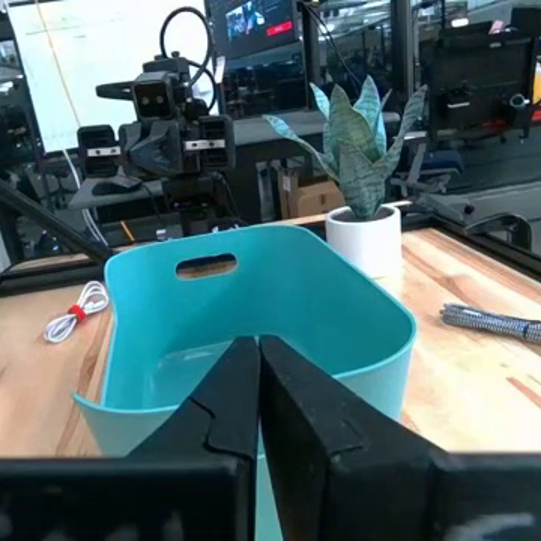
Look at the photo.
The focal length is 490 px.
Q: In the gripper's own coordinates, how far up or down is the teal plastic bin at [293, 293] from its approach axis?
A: 12.0 centimetres down
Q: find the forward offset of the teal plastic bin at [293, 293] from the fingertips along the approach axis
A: 31.5 centimetres
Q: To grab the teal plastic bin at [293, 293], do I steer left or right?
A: right
